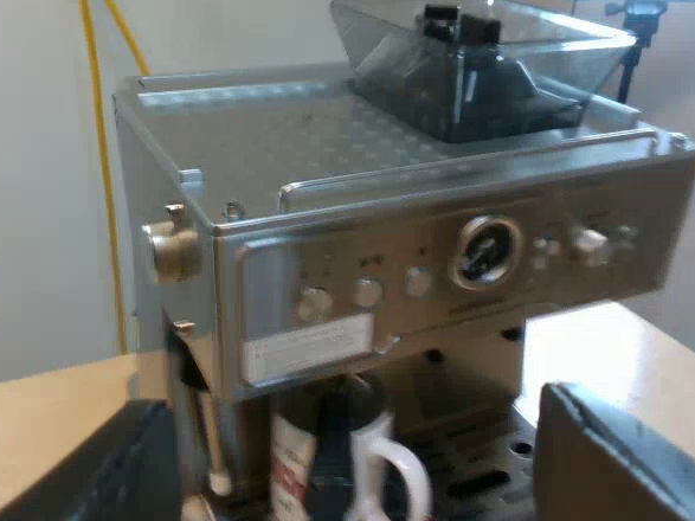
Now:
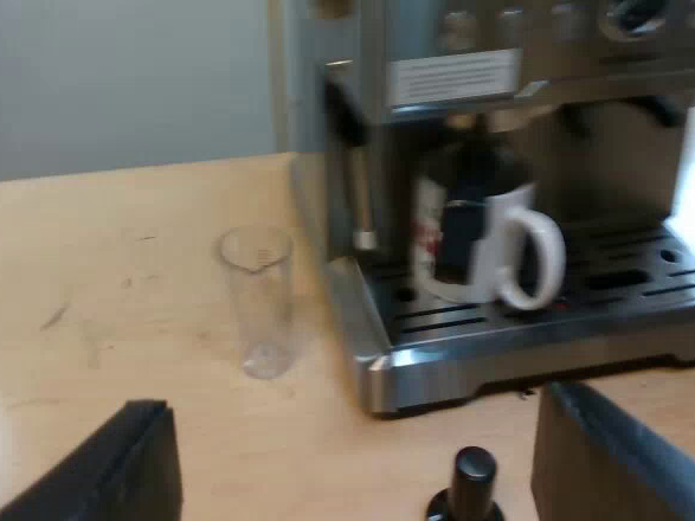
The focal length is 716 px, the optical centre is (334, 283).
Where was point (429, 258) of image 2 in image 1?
[290, 499]
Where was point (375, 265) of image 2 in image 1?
[231, 505]
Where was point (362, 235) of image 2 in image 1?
[218, 480]
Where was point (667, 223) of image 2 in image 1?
[517, 406]
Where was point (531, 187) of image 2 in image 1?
[391, 417]
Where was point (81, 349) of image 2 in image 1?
out of view
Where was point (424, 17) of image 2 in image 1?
[278, 297]
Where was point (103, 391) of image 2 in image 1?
out of view
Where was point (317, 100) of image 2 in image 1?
[157, 338]
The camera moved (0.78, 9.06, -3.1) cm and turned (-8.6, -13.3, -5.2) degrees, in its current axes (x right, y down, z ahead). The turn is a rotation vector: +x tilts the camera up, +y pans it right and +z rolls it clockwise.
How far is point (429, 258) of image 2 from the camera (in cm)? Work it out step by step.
In image 1: (290, 499)
Lens distortion: small
With the camera's turn undone = (290, 499) rotated by (8.6, 13.3, 5.2) degrees = (442, 390)
Parallax in y = 390 − 258 = 132 px
Pixels from centre = 390 − 283 = 107 px
Depth = (focal length × move down − pixels from centre × move ahead) / parallax = (716 × 9.06 − 107 × (-3.1)) / 132 = (6486.96 − (-331.7)) / 132 = 6818.66 / 132 = 51.7 cm
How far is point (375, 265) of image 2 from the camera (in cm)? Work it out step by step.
In image 1: (231, 505)
Lens distortion: small
With the camera's turn undone = (231, 505) rotated by (8.6, 13.3, 5.2) degrees = (385, 388)
Parallax in y = 388 − 265 = 123 px
Pixels from centre = 388 − 283 = 105 px
Depth = (focal length × move down − pixels from centre × move ahead) / parallax = (716 × 9.06 − 105 × (-3.1)) / 123 = (6486.96 − (-325.5)) / 123 = 6812.46 / 123 = 55.4 cm
